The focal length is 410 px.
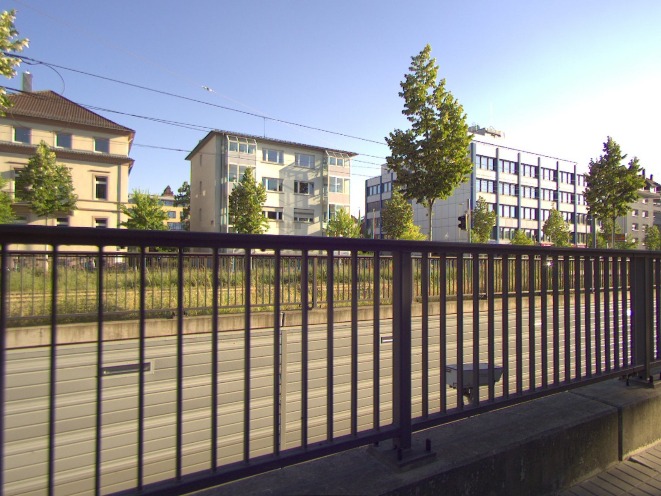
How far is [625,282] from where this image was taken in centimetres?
315

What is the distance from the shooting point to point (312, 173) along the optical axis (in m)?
46.4

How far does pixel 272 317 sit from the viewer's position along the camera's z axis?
713 cm

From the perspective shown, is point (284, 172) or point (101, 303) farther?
point (284, 172)

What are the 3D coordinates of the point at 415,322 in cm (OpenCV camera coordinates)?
(185, 156, 884)

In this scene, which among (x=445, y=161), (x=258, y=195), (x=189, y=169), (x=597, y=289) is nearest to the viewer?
(x=597, y=289)

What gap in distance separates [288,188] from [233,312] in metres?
39.0

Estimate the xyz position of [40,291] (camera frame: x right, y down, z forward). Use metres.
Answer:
(-9.44, 1.35, 13.12)

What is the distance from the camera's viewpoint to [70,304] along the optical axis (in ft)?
20.4

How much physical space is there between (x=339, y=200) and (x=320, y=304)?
129 ft

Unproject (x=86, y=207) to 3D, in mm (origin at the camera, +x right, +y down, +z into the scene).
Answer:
(-21249, -3352, 35159)

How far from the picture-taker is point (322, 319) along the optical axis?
302 inches

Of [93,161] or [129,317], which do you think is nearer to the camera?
[129,317]

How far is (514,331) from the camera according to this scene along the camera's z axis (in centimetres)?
1050

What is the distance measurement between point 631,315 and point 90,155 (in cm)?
4052

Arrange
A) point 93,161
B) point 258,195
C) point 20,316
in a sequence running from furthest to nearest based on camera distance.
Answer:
1. point 93,161
2. point 258,195
3. point 20,316

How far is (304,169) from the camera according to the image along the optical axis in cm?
4602

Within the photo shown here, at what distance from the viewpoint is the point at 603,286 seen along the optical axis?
2.91 metres

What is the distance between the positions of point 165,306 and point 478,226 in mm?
30068

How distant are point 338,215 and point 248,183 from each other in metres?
19.5

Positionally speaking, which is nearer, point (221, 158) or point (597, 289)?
point (597, 289)

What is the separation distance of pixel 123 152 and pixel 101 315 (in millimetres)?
35361

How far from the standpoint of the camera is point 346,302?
26.5ft
